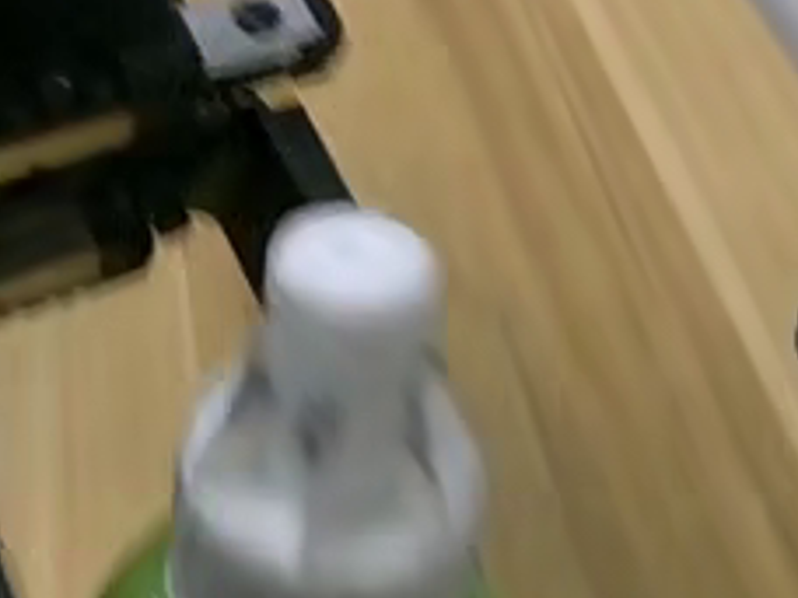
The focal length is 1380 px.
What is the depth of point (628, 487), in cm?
31.1
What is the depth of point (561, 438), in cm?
32.1
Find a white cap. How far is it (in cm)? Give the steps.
Location: (330, 473)
Endpoints: (186, 444), (482, 472)
Size in pixels = √((482 - 186)² + (472 - 444)²) = 297 px
True size ≈ 2.8 cm
Depth = focal length · true size / size in pixels = 1380 · 2.8 / 297 = 13.0 cm
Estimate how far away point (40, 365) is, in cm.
35.1
